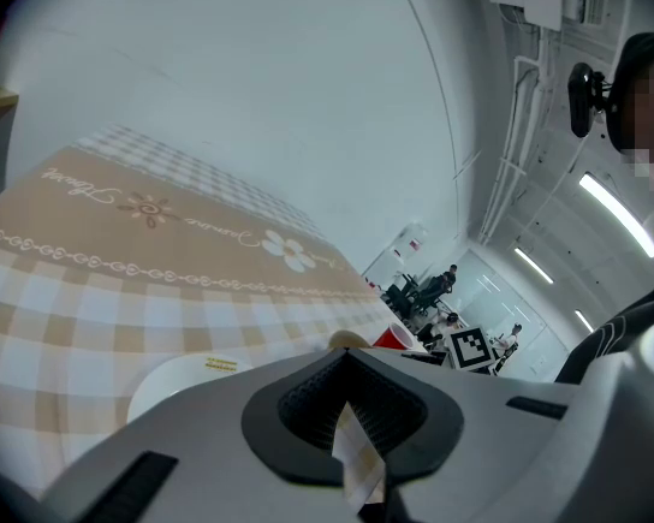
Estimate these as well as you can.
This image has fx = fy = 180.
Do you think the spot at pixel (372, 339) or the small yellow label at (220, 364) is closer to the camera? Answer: small yellow label at (220, 364)
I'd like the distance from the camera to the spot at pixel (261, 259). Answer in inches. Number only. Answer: 16
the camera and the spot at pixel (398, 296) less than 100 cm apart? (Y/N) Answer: N
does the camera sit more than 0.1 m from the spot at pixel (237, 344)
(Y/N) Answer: Y
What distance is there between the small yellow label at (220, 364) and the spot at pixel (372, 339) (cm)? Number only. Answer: 35
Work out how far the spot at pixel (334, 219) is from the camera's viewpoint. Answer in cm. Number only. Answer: 131
